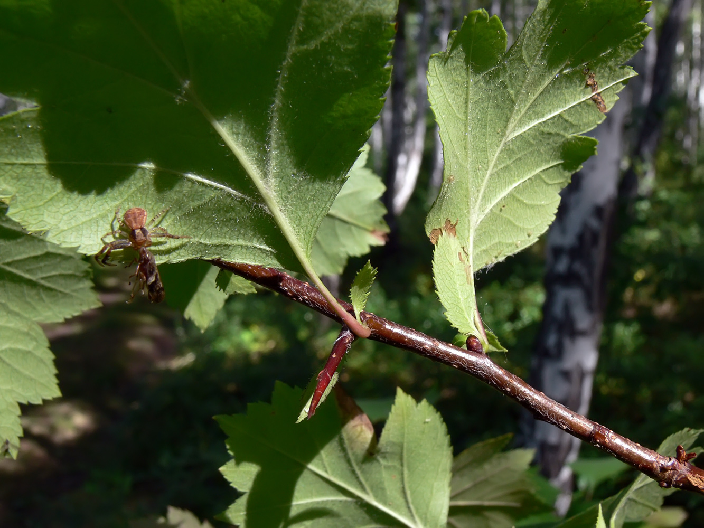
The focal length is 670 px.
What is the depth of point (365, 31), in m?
0.073
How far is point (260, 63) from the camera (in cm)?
7.4
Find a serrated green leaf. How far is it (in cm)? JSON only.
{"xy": [518, 130], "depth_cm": 9.6}
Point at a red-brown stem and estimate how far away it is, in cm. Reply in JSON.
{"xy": [331, 366], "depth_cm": 8.0}
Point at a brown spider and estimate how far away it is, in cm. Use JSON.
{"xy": [133, 234], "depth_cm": 8.4}
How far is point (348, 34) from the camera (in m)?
0.073
